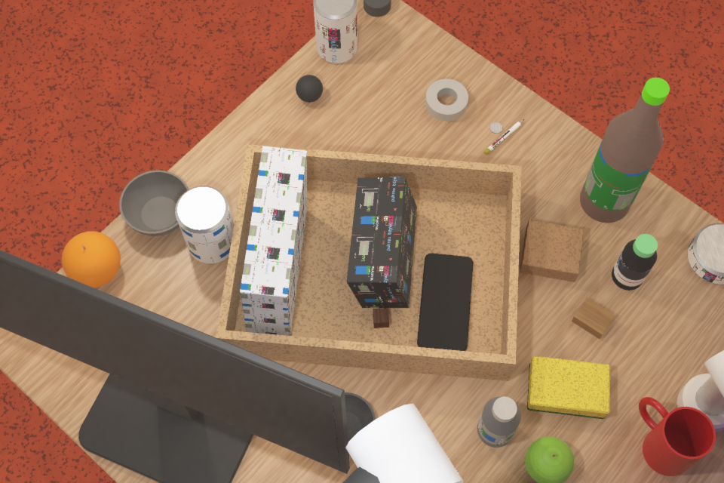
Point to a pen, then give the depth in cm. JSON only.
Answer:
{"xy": [503, 137], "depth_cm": 155.5}

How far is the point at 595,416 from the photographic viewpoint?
1.366 meters

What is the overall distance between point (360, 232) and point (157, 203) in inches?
13.02

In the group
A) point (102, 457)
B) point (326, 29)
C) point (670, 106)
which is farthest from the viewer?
point (670, 106)

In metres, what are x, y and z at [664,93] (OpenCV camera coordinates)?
(0.372, -0.181, 1.240)

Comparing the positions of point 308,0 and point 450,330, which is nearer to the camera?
point 450,330

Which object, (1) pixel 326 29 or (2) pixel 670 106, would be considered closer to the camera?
(1) pixel 326 29

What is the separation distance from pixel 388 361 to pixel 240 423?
0.835 feet

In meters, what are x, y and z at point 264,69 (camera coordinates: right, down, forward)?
(-0.234, -0.411, 2.416)

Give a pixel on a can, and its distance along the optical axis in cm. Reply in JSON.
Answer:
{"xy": [335, 29], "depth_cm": 153.8}

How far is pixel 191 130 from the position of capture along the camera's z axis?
2.345m

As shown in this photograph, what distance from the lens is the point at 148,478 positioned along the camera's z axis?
1343 mm

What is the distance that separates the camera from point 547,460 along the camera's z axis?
129.3 centimetres

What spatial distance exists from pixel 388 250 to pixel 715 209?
1.165m

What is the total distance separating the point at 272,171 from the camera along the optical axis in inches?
52.44

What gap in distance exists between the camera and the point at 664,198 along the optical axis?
4.980ft

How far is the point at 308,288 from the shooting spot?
1.455 m

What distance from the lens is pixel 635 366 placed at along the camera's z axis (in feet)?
4.614

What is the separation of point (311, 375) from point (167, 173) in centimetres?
37.0
